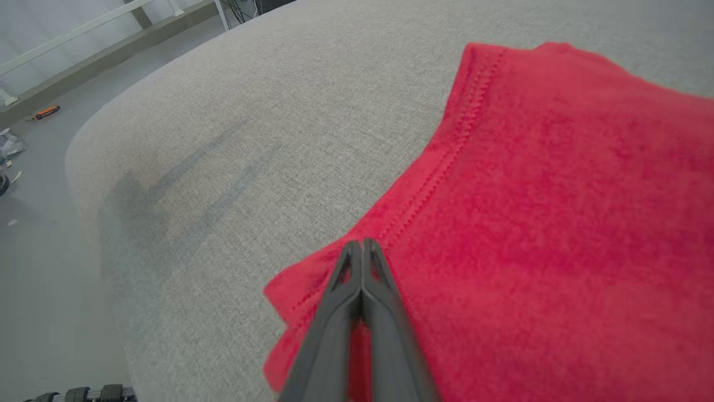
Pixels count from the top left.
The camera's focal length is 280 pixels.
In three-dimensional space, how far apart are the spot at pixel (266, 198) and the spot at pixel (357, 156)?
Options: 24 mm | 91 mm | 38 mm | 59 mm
59 mm

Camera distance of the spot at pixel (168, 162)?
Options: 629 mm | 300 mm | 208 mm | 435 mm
208 mm

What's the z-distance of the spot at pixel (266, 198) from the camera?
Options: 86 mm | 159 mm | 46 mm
159 mm

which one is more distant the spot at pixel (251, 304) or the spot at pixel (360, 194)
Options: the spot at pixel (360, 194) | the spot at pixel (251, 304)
the spot at pixel (360, 194)

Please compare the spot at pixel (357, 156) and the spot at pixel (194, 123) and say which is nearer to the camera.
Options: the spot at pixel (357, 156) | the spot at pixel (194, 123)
the spot at pixel (357, 156)

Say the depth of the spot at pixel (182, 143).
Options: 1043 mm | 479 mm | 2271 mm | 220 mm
220 mm

